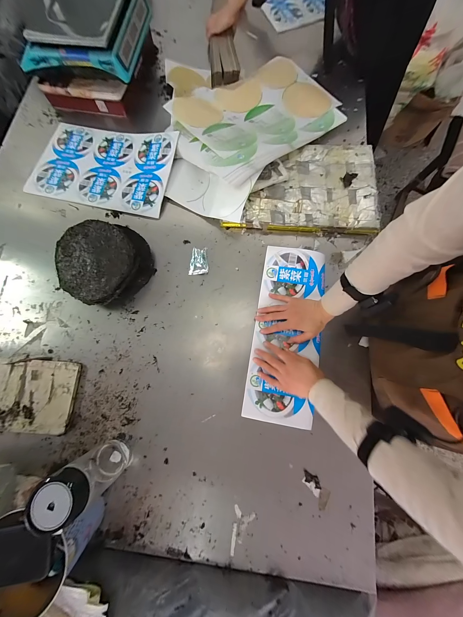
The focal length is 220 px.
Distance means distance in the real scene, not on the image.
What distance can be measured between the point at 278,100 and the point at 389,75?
1.314 feet

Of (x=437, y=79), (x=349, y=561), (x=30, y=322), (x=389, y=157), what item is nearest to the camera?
(x=349, y=561)

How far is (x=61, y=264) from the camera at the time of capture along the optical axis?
53.7cm

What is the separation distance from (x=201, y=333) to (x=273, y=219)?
37.3 cm

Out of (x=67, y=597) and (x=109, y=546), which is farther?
(x=109, y=546)

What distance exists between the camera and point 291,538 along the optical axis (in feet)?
1.487

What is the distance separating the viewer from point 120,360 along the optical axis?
54.2 centimetres

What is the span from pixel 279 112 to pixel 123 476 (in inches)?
43.96

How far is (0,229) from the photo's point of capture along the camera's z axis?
0.628m

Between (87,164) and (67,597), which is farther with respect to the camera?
(87,164)

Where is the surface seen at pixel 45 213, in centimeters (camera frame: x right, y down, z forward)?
(-56.0, -28.5, 64.9)

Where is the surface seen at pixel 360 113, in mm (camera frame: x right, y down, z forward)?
(438, -662, 731)

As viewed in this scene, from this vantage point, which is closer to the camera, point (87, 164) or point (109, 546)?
point (109, 546)

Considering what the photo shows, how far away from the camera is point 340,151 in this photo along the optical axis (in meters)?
0.659

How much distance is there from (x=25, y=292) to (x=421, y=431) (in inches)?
36.08

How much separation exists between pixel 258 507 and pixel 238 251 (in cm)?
61.5

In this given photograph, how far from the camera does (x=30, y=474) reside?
0.485 metres

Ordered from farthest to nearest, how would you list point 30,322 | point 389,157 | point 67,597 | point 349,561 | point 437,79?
point 389,157 → point 437,79 → point 30,322 → point 349,561 → point 67,597

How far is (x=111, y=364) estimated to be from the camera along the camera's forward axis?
54.0 centimetres

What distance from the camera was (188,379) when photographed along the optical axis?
533 mm

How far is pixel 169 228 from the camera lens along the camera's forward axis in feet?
2.074

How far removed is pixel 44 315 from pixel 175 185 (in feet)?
1.697

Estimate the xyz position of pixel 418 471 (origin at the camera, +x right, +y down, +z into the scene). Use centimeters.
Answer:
(23.6, 20.5, 27.1)
